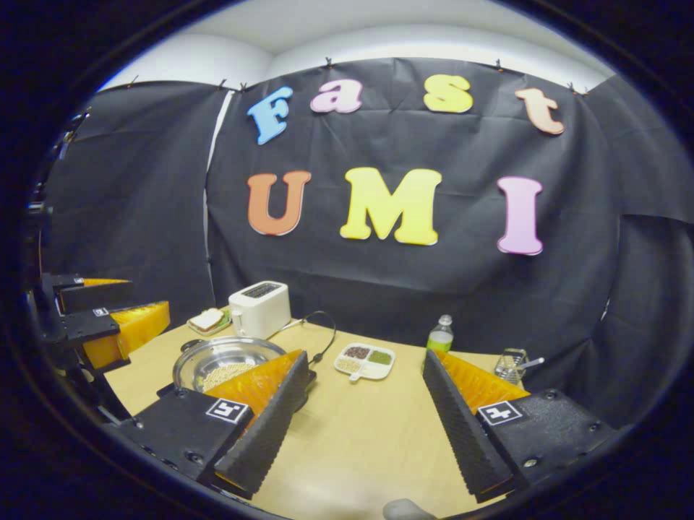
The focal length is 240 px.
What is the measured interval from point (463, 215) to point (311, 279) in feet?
2.075

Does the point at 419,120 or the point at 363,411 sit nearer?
the point at 363,411

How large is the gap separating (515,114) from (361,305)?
106.0 cm

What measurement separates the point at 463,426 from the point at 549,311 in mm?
909

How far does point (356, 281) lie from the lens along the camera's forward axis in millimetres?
857

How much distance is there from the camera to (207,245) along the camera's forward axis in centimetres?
101.8

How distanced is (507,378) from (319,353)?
0.552 metres

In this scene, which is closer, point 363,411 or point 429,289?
point 363,411

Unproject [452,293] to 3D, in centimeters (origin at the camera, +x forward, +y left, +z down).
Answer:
(74.2, -36.9, 13.3)

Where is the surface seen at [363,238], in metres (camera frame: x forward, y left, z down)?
(0.832, -0.061, -0.088)

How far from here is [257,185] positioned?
910 millimetres

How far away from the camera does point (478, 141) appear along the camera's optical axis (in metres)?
0.625

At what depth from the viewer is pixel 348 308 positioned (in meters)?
0.885

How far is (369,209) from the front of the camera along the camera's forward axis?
2.676 ft

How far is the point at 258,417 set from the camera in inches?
2.52

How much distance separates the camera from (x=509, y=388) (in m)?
0.071

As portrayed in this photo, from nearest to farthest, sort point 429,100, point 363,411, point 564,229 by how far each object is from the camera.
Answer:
point 363,411, point 564,229, point 429,100
